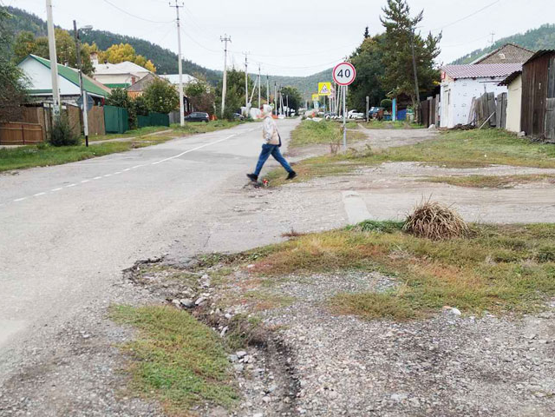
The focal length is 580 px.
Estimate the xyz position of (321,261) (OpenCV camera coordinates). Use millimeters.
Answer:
(434, 529, 5769)

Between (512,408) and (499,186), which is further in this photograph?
(499,186)

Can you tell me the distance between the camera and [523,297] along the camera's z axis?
482cm

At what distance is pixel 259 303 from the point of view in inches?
191

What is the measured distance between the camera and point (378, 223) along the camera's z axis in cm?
711

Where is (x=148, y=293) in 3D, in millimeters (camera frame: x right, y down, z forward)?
(-1176, 772, 5280)

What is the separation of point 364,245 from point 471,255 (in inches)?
42.3

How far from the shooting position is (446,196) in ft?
32.1

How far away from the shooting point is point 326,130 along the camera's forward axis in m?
35.9

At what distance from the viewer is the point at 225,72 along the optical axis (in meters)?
74.3

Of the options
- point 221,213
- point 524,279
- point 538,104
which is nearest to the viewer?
point 524,279

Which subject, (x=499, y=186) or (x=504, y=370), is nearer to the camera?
(x=504, y=370)

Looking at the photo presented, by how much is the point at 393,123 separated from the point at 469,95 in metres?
13.3

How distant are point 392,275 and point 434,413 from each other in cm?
232

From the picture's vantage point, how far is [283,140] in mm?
30992

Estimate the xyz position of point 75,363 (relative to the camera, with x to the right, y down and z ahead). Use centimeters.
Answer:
(-128, 98, 366)

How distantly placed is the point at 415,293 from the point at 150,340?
2246 millimetres

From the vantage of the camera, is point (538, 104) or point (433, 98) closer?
point (538, 104)

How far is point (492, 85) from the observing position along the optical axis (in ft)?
122

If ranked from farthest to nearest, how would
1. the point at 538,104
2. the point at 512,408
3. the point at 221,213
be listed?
the point at 538,104, the point at 221,213, the point at 512,408

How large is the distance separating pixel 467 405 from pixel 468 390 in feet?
0.58

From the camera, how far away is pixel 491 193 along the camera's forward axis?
33.3ft

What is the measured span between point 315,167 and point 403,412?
12.9 meters
